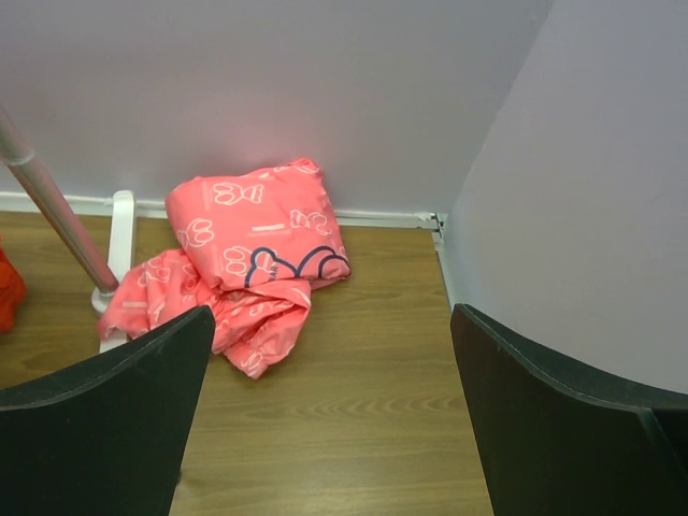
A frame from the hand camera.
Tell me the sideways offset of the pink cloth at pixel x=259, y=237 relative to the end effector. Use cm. 10.7 to the left
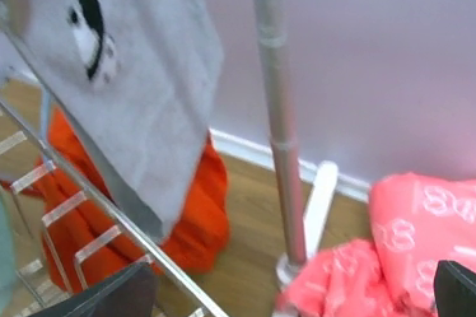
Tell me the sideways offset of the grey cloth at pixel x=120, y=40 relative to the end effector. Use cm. 13.5 to the left
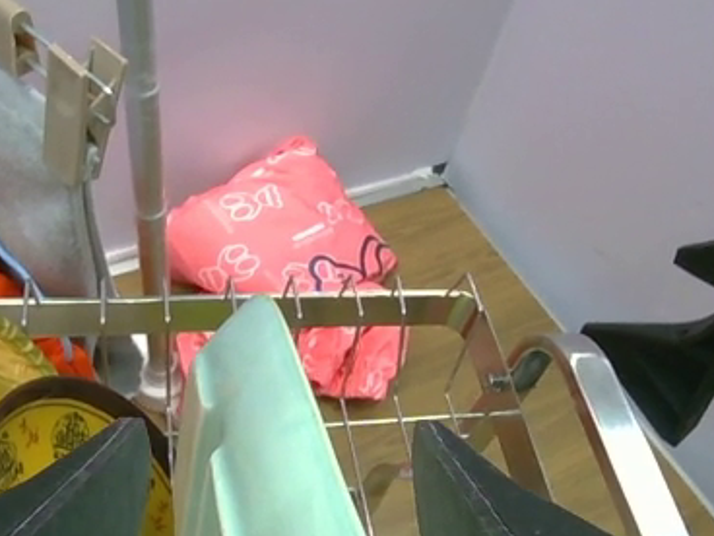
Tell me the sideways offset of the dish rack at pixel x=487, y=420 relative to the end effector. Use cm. 10.1 to the right
